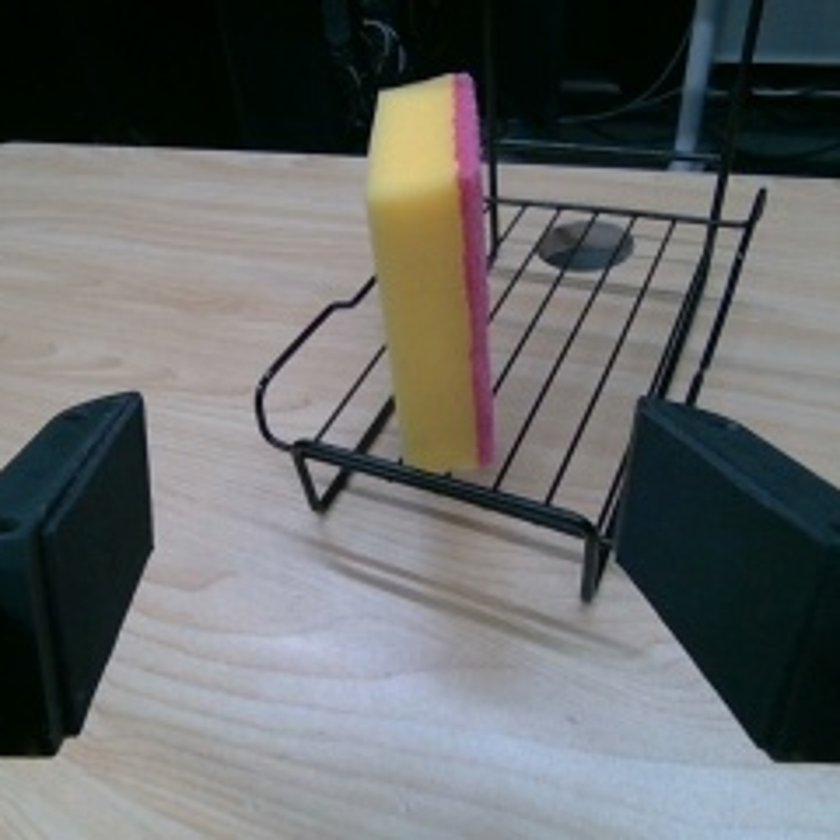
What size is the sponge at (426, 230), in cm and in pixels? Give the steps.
True size ≈ 12.1 cm
Edge pixels: (417, 83), (443, 468)
Size in the image = √((443 − 417)² + (468 − 83)²) = 386 px
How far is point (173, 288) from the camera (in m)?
0.456
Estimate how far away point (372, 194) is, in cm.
19.9
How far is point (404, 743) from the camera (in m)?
0.235
